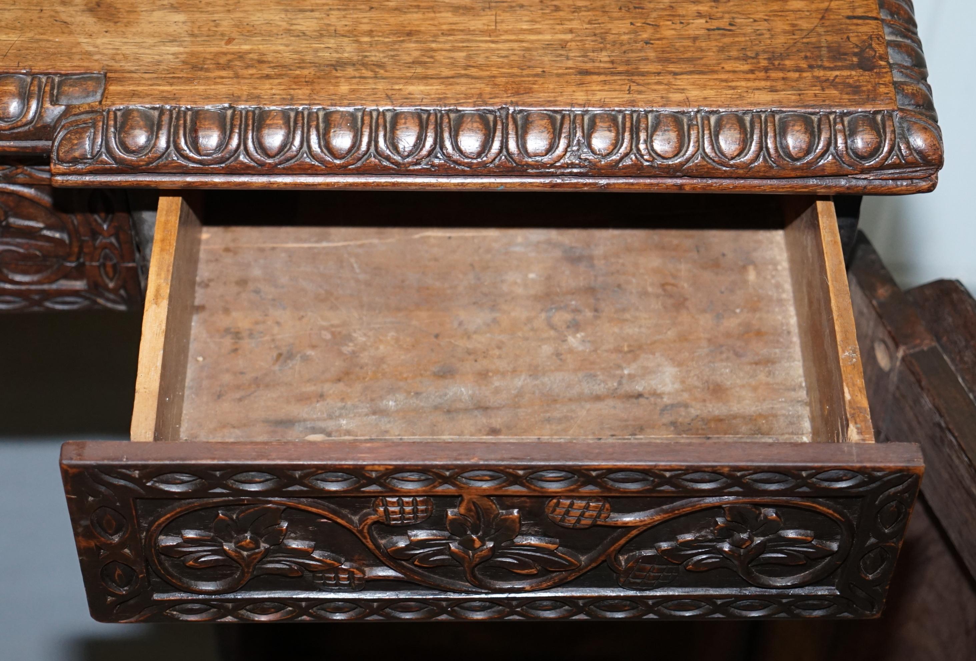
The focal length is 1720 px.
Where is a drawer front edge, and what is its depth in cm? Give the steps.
Position in the image: (489, 529)
Edges: (79, 529), (905, 523)
Span in the image = √((905 - 79)² + (529 - 523)²) = 826 px
Physical span ≈ 41.0 cm
Distance = focal length · physical span / span in the image = 1720 · 41.0 / 826 = 85.4 cm
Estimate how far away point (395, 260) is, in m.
1.025
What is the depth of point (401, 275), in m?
1.018
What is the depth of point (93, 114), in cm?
86.8
